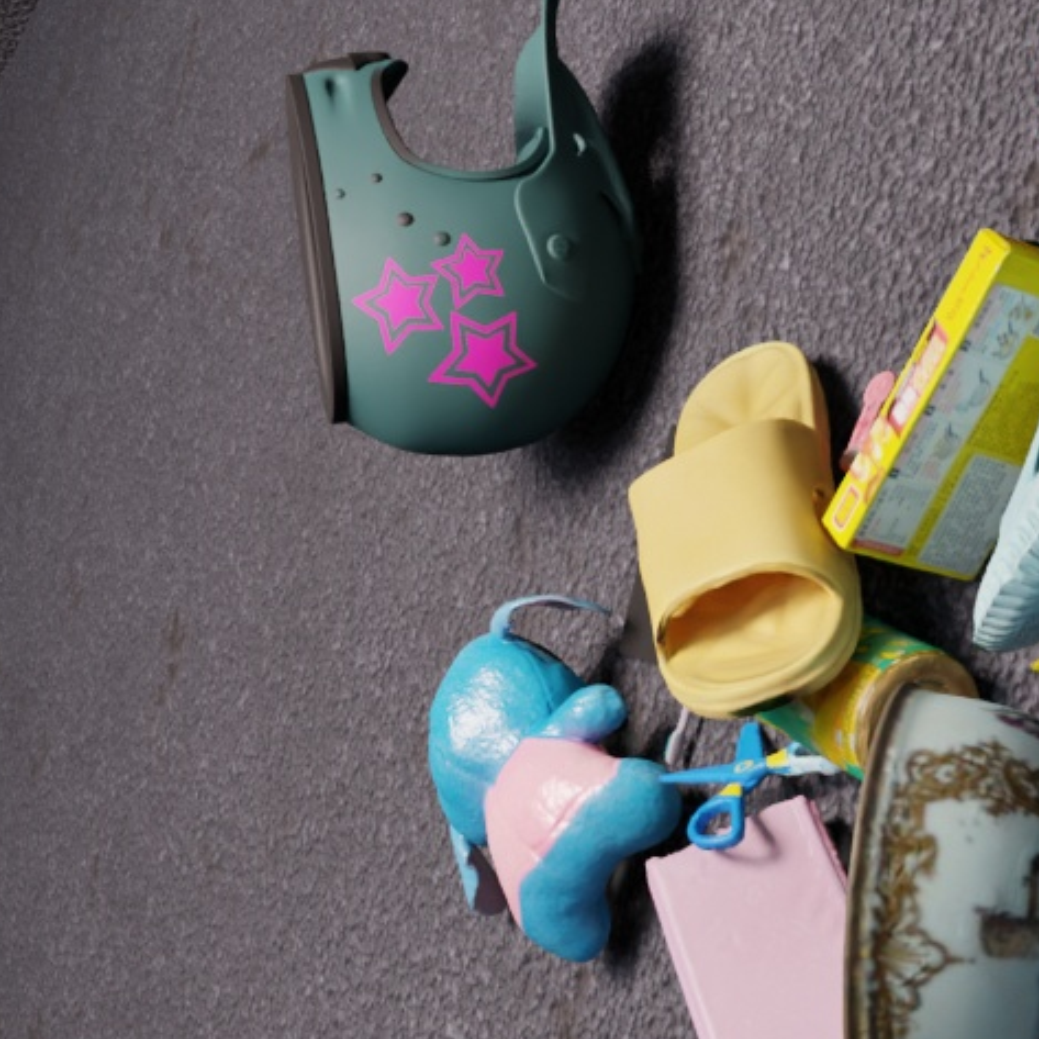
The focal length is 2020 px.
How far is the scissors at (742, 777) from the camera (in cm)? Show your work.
Edge pixels: (688, 843), (820, 755)
Real size across the view ≈ 7.7 cm
Size in the image = √((820 - 688)² + (843 - 755)²) = 159 px
Depth = focal length × real size / size in the image = 2020 × 7.7 / 159 = 97.8 cm
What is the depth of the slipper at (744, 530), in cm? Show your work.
Edge pixels: (716, 365), (780, 701)
Real size across the view ≈ 16.2 cm
Size in the image = √((780 - 716)² + (701 - 365)²) = 342 px
Depth = focal length × real size / size in the image = 2020 × 16.2 / 342 = 95.7 cm
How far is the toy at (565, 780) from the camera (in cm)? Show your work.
Edge pixels: (472, 638), (604, 950)
Real size across the view ≈ 18.9 cm
Size in the image = √((604 - 472)² + (950 - 638)²) = 339 px
Depth = focal length × real size / size in the image = 2020 × 18.9 / 339 = 112.6 cm
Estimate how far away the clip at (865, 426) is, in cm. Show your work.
Edge pixels: (886, 370), (843, 473)
Real size across the view ≈ 5.4 cm
Size in the image = √((886 - 843)² + (473 - 370)²) = 112 px
Depth = focal length × real size / size in the image = 2020 × 5.4 / 112 = 97.4 cm
